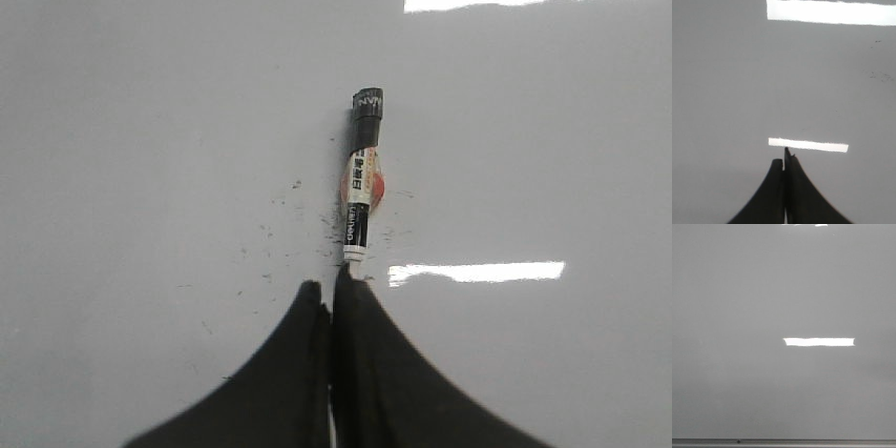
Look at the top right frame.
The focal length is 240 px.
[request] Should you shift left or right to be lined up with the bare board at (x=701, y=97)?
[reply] Horizontally, the bare board at (x=701, y=97) is offset from the gripper to the left.
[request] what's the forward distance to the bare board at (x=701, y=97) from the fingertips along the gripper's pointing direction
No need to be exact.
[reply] The bare board at (x=701, y=97) lies ahead of the gripper tips, along the gripper axis, by 24cm.
